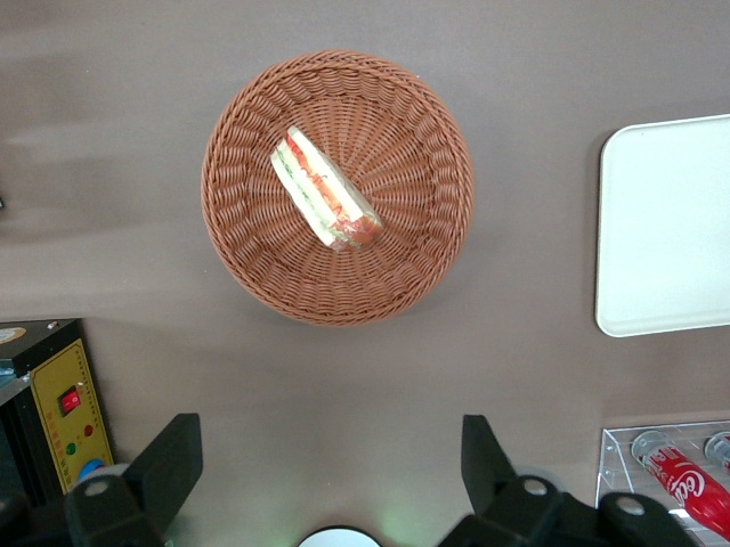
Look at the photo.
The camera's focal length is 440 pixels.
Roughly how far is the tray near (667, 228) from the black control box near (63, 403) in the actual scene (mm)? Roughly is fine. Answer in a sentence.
The straight-line distance between the tray near (667, 228) and the black control box near (63, 403) is 762 millimeters.
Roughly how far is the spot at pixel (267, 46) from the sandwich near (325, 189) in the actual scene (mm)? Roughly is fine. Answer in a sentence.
The straight-line distance between the spot at pixel (267, 46) and the sandwich near (325, 189) is 192 millimeters.
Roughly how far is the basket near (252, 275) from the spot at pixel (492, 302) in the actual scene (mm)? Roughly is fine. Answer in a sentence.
The straight-line distance between the basket near (252, 275) and the spot at pixel (492, 302) is 302 millimeters.
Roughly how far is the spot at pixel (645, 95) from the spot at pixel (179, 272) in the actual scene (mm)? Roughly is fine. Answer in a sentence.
The straight-line distance between the spot at pixel (645, 95) and the spot at pixel (179, 272) is 592 millimeters.
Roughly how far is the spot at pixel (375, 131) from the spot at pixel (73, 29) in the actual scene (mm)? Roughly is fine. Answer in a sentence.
The straight-line distance between the spot at pixel (375, 131) and the spot at pixel (73, 29) is 343 millimeters.
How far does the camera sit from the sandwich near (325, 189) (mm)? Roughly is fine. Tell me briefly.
The sandwich near (325, 189) is at a depth of 429 millimeters.
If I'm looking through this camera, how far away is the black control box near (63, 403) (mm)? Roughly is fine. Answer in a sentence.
Measured from the camera, the black control box near (63, 403) is 518 millimeters away.
